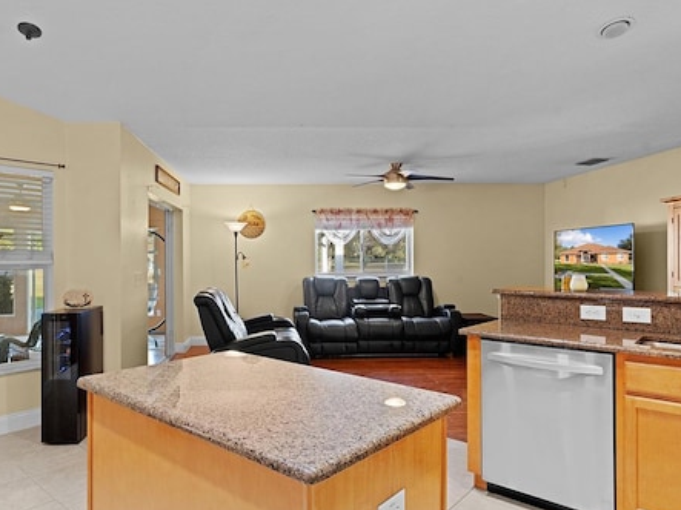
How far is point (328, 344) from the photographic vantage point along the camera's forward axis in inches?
217

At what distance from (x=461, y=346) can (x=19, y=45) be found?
5.30 metres

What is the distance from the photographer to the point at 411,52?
8.69 feet

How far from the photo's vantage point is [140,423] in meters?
1.12

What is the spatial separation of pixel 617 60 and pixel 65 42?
10.5ft

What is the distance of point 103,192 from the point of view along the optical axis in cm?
340

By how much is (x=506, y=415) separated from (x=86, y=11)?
9.47 feet

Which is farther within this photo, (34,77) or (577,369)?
(34,77)

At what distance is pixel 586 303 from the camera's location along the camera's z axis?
2.60 metres

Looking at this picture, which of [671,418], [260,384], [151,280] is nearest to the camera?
[260,384]

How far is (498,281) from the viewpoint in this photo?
23.6 ft

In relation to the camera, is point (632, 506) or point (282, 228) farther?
point (282, 228)

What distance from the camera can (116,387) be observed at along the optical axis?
1188 mm

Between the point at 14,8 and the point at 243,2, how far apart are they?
110 cm

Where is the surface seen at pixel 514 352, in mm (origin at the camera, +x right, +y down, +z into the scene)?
(856, 493, 2336)

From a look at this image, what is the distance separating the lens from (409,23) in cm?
234

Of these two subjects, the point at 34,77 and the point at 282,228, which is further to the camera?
the point at 282,228

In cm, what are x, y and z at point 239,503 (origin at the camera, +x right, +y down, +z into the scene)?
(-21, 52, 90)

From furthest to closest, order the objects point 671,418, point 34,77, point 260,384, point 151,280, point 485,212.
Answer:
1. point 485,212
2. point 151,280
3. point 34,77
4. point 671,418
5. point 260,384

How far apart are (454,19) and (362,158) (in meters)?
2.81

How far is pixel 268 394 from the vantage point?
1.18 metres

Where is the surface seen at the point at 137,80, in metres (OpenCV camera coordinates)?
(-1.33, -1.14, 2.80)

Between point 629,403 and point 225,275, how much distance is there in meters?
5.35
